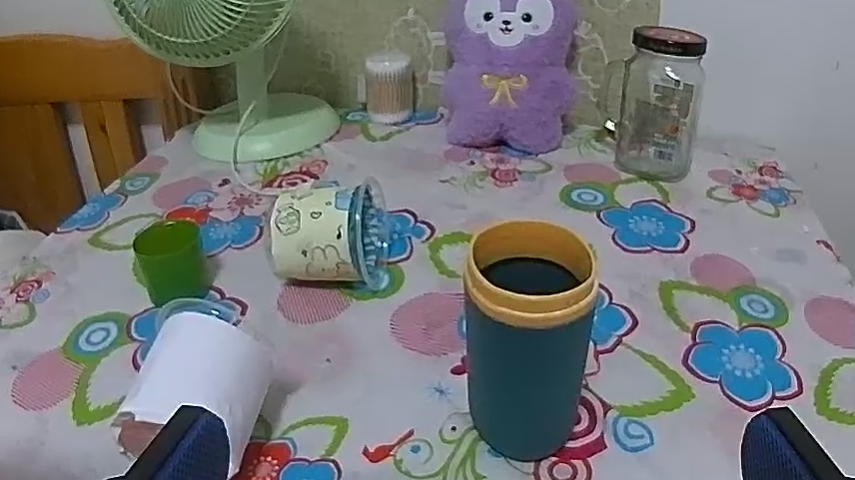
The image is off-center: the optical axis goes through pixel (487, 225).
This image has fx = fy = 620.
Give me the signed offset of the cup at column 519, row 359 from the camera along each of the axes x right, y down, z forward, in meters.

0.015, 0.053, 0.260

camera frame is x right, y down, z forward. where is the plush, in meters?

0.023, -0.148, 0.605

